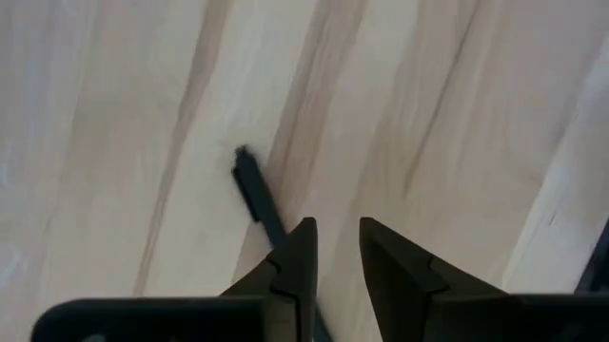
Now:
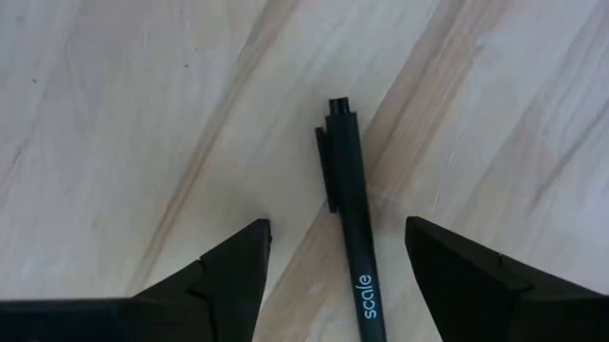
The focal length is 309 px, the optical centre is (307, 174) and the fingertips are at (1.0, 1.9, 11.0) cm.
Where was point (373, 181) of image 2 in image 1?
[281, 196]
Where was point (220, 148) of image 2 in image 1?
[174, 191]
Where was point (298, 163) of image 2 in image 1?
[226, 195]
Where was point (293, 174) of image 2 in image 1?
[225, 202]
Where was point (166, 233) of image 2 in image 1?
[153, 246]
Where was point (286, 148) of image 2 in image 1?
[216, 186]
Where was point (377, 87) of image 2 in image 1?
[268, 132]
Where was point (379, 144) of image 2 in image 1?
[279, 170]
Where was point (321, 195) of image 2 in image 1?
[247, 212]
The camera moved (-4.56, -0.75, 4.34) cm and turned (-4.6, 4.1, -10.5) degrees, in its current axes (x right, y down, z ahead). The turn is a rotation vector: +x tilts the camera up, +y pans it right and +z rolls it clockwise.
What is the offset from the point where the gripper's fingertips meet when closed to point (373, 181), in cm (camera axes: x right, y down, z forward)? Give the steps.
Same point in image 1: (281, 196)
Lens distortion: small
Corrected for the turn = (281, 196) rotated by (4.6, -4.1, 10.5) degrees = (257, 164)
Parallax in x = 257 − 373 = -116 px
Pixels from centre = 257 − 307 = -50 px
Depth = (focal length × move right − pixels from centre × move ahead) / parallax = (309 × (-4.56) − (-50) × 4.34) / (-116) = (-1409.04 − (-217)) / (-116) = -1192.04 / (-116) = 10.3 cm
Right of the camera = (x − centre x) × depth / focal length = (373 − 307) × 10.3 / 309 = 2.2 cm
Down from the camera = (y − centre y) × depth / focal length = (181 − 174) × 10.3 / 309 = 0.2 cm
From the fingertips = (right, down, depth) − fingertips = (2.2, 0.2, 10.3) − (1.0, 1.9, 11.0) = (1.2, -1.7, -0.7) cm
Would closing now pinch that exact spot? maybe
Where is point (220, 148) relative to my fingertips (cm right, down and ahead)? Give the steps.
Same point in image 1: (174, 191)
Lens distortion: small
Corrected for the turn = (174, 191) rotated by (4.6, -4.1, 10.5) degrees = (148, 139)
Parallax in x = 148 − 220 = -72 px
Pixels from centre = 148 − 307 = -159 px
Depth = (focal length × move right − pixels from centre × move ahead) / parallax = (309 × (-4.56) − (-159) × 4.34) / (-72) = (-1409.04 − (-690.06)) / (-72) = -718.98 / (-72) = 10.0 cm
Right of the camera = (x − centre x) × depth / focal length = (220 − 307) × 10.0 / 309 = -2.8 cm
Down from the camera = (y − centre y) × depth / focal length = (148 − 174) × 10.0 / 309 = -0.8 cm
From the fingertips = (right, down, depth) − fingertips = (-2.8, -0.8, 10.0) − (1.0, 1.9, 11.0) = (-3.8, -2.7, -1.0) cm
Would closing now pinch that exact spot? no
